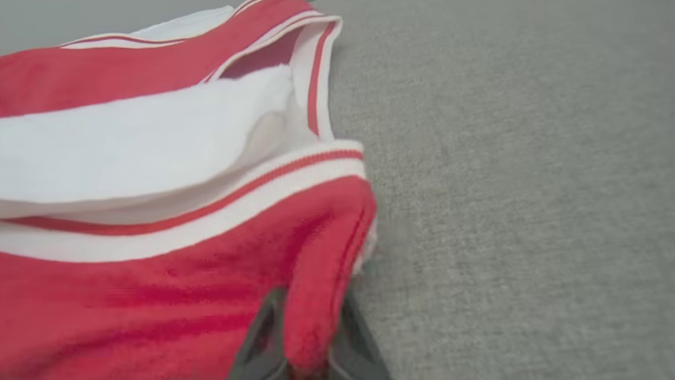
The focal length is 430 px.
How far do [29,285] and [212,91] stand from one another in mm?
73

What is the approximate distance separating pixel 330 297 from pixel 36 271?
8.0 cm

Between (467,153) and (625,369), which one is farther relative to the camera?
(467,153)

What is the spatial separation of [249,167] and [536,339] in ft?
0.249

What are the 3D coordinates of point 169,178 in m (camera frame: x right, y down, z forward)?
(-0.042, -0.003, 0.107)

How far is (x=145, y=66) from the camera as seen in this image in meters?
0.206

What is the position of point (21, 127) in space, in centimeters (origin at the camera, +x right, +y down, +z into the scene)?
(-9.5, -1.9, 12.5)

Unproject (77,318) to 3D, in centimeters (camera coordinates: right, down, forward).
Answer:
(-6.2, 3.0, 9.4)

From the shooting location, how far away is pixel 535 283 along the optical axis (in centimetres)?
9.3

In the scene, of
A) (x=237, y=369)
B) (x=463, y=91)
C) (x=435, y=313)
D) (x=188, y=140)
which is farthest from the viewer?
(x=463, y=91)

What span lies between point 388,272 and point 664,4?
0.514 feet

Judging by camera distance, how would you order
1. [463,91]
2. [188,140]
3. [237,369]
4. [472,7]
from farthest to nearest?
1. [472,7]
2. [463,91]
3. [188,140]
4. [237,369]

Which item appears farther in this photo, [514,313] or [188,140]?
[188,140]

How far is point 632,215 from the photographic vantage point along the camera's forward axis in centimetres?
10.3

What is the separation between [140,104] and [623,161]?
13.5cm

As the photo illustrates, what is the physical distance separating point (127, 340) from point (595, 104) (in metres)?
0.144

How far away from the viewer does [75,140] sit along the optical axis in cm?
12.1

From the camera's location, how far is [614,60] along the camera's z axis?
5.96 inches

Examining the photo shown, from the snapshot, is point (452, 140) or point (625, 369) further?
point (452, 140)

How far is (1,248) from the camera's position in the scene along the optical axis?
4.27 inches

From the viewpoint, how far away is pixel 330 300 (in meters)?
0.084

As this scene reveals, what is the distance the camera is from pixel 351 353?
0.074 m

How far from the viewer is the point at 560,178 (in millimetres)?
115
